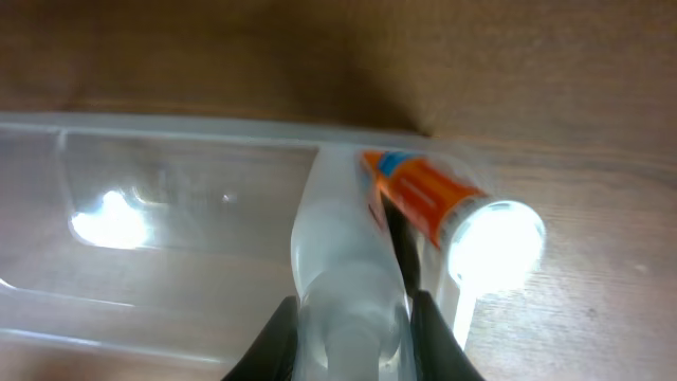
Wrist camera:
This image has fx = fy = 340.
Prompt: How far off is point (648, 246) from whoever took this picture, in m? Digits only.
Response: 0.244

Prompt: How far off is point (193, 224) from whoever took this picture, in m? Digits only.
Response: 0.282

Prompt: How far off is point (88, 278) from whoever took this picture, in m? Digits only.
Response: 0.312

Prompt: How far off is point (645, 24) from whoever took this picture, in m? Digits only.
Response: 0.205

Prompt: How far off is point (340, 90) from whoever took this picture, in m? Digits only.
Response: 0.237

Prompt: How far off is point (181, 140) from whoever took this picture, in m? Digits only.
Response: 0.260

